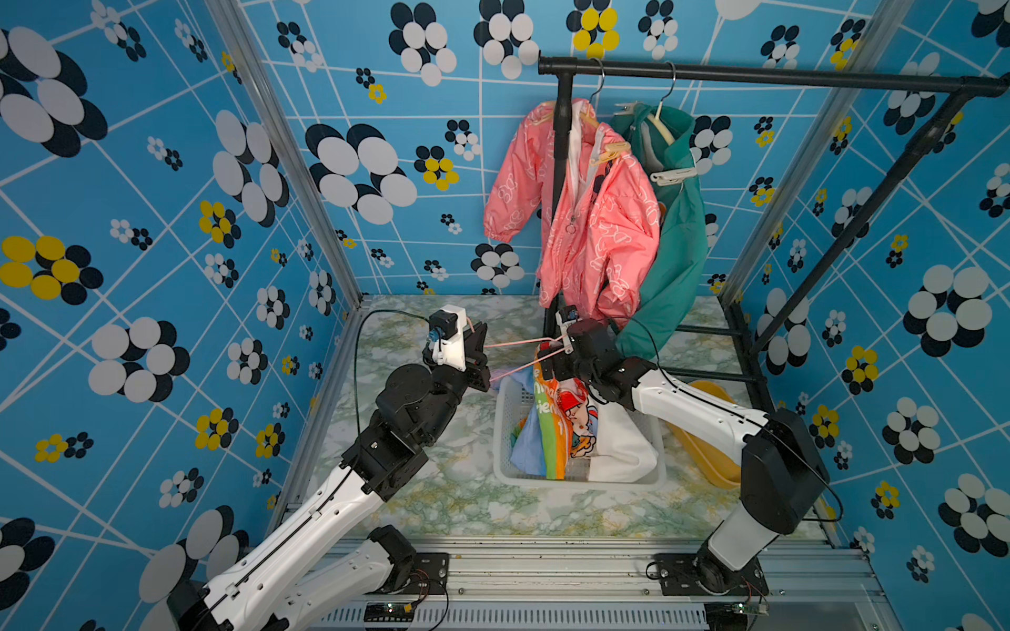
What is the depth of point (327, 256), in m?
1.103
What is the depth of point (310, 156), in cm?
91.8
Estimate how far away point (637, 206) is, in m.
0.635
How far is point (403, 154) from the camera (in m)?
0.922
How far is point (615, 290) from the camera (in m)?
0.673
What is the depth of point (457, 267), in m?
1.197
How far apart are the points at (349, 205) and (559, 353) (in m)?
0.697
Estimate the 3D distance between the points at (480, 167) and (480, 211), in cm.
10.2
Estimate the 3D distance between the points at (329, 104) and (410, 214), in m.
0.295
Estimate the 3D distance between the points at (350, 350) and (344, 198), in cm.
42.2
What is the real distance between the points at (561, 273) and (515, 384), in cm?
27.6
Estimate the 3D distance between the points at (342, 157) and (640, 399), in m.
0.861
